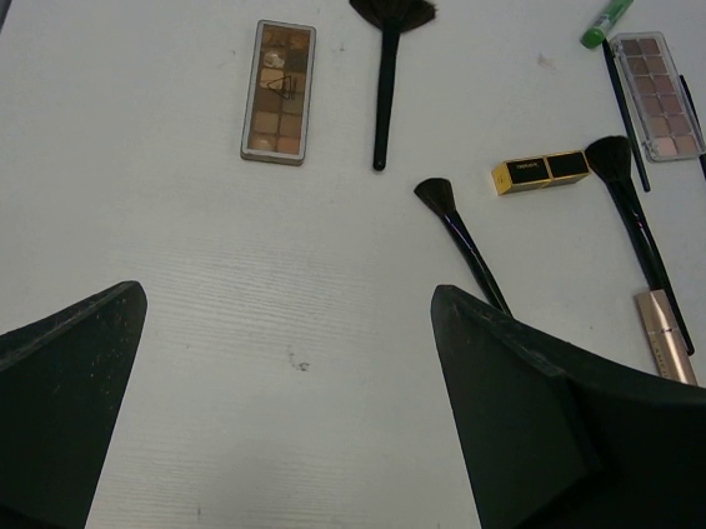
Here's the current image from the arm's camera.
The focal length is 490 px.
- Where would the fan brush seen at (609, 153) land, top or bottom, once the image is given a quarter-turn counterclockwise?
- top
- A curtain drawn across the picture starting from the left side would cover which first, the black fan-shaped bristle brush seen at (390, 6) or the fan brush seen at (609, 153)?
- the black fan-shaped bristle brush
